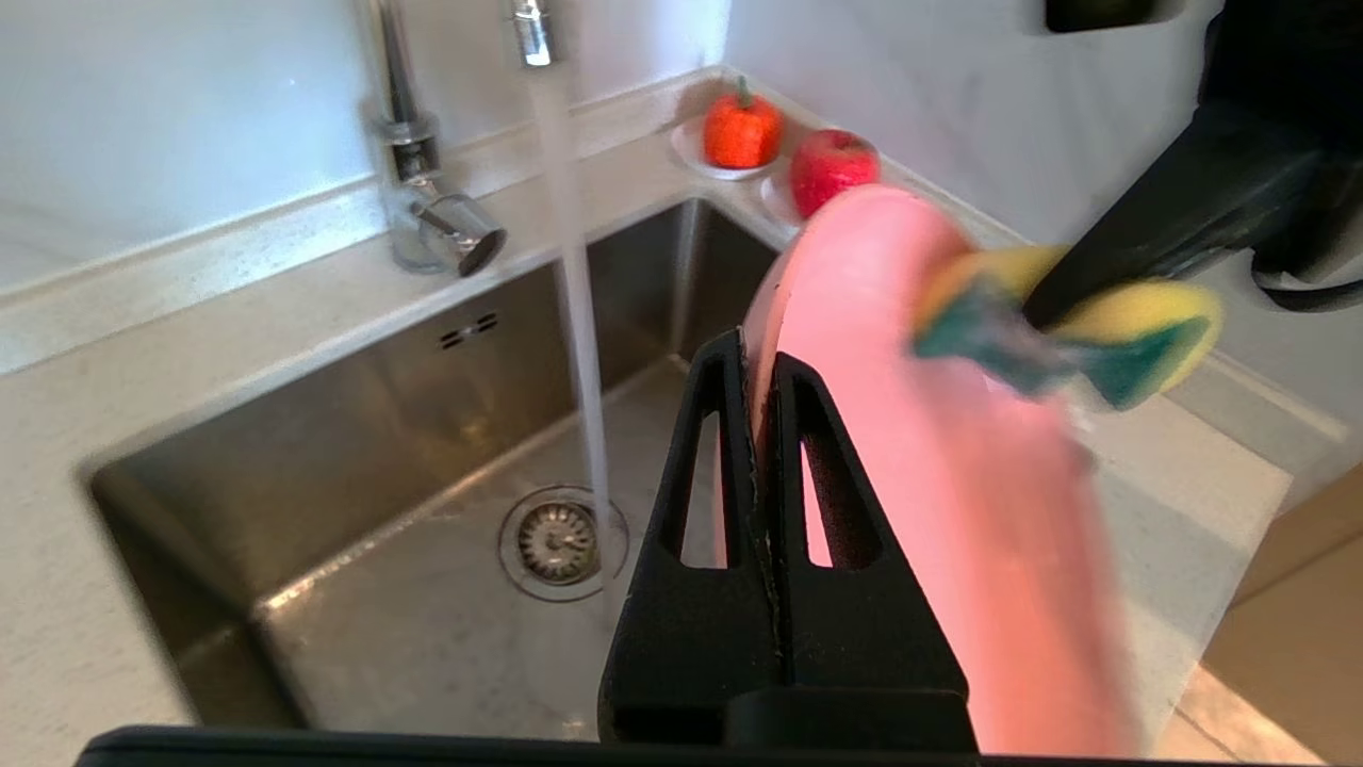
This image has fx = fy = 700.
Because of the chrome tap, which side of the frame is the safe lane, right or left?
Answer:
Right
Should a rope on the chrome tap be pulled rightwards to centre it in the frame?
Answer:
Yes
Flicking between left and right images of a stereo camera here, which would appear to jump less: the chrome tap or the drain strainer?
Answer:
The drain strainer
